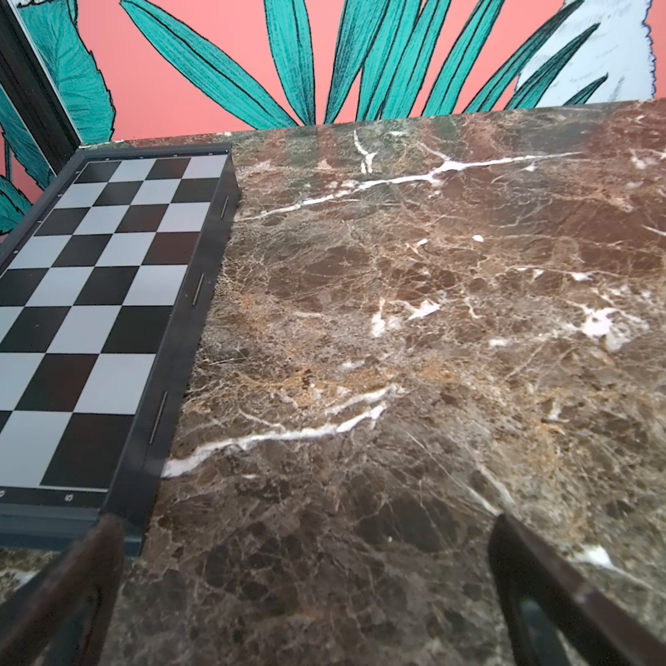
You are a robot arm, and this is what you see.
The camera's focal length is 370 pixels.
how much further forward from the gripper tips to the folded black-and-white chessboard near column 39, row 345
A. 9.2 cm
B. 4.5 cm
A

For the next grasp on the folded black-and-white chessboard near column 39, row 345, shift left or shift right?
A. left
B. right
A

